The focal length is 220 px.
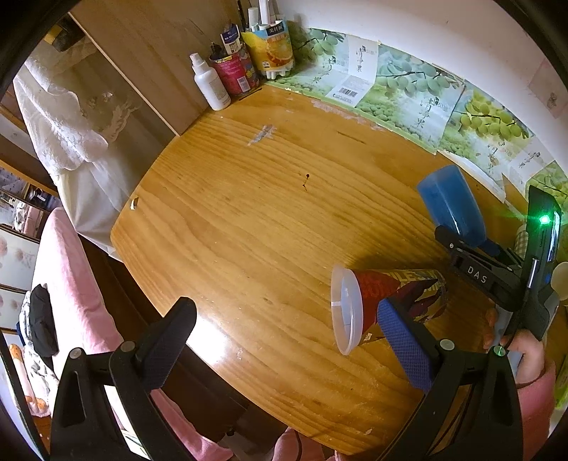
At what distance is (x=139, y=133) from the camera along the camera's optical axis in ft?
1.194

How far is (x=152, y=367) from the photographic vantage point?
0.202 ft

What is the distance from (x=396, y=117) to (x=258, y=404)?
1.568 ft

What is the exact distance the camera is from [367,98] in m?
0.310

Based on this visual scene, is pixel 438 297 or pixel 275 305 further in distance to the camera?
pixel 275 305

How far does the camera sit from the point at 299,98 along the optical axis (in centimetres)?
33.5

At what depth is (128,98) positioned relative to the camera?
0.865 ft

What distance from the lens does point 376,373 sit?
20.8 cm

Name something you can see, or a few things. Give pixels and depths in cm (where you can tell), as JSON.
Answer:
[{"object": "red tin", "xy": [234, 72], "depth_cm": 30.7}, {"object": "white bottle", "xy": [209, 84], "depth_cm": 30.1}, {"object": "juice carton holder", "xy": [270, 49], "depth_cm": 28.4}, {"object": "cup", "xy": [451, 206], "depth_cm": 19.2}, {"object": "clear lid", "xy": [354, 312]}]

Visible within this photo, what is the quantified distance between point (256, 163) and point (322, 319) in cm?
23.5

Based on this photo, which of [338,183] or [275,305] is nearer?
[275,305]

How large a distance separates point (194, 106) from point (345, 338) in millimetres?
457

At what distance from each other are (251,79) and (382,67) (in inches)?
9.76

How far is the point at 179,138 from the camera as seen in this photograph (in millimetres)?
367

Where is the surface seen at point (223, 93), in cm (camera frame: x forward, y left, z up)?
(33.4, 11.6, 27.1)

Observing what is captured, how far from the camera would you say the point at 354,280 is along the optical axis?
0.176 m

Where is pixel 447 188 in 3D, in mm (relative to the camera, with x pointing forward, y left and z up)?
(193, -185, 55)
